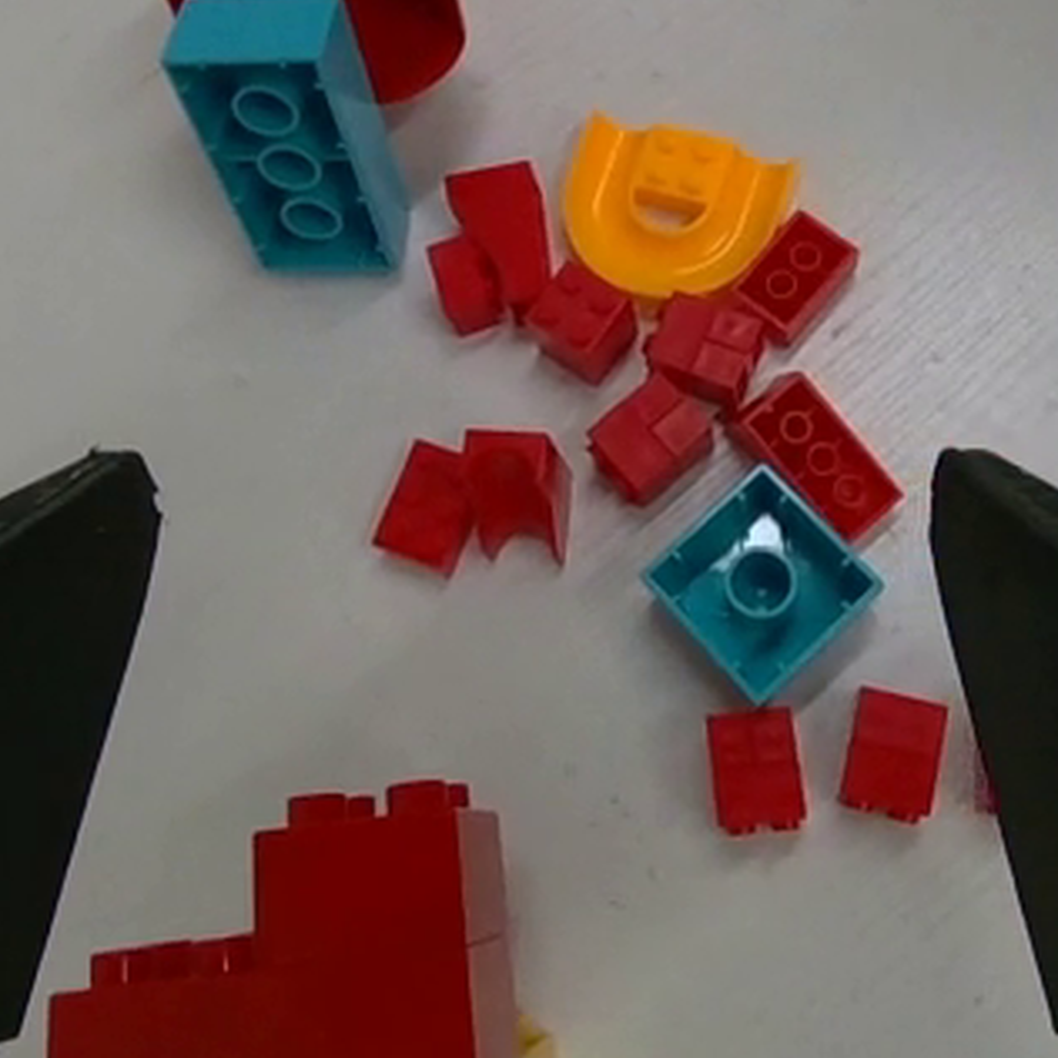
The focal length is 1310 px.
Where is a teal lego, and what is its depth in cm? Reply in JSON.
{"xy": [262, 68], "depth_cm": 24.9}
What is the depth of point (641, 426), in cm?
25.7
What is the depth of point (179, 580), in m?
0.275
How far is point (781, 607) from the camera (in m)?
0.234
